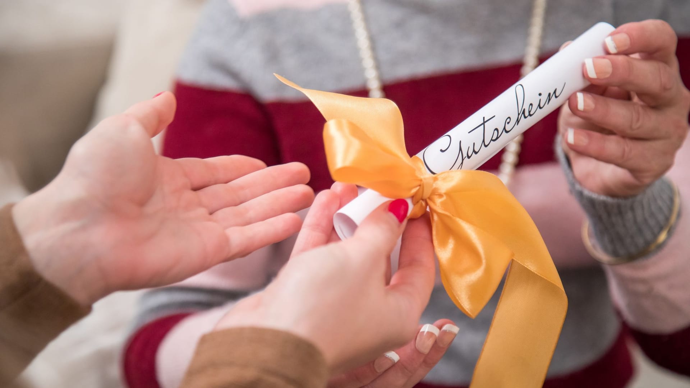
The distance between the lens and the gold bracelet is 46.2cm.
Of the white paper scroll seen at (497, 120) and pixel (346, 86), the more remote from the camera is pixel (346, 86).
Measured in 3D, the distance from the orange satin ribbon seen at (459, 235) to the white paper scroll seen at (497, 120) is 7.3cm.
